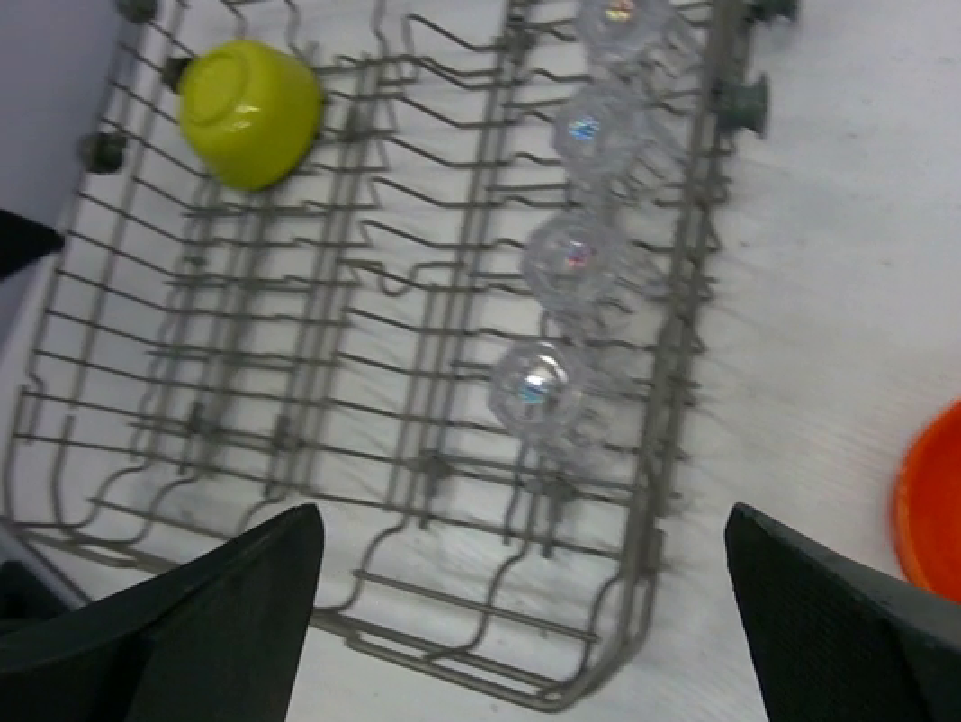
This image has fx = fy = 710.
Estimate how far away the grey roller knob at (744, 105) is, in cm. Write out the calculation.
Real span: about 2.4 cm
Edge pixels: (715, 105), (769, 105)
Apparent span = 769 - 715 = 54 px
Depth = focal length * real span / apparent span = 710 * 2.4 / 54 = 31.6 cm
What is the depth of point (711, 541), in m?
0.36
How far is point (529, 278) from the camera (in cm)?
34.4
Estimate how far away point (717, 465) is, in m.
0.37
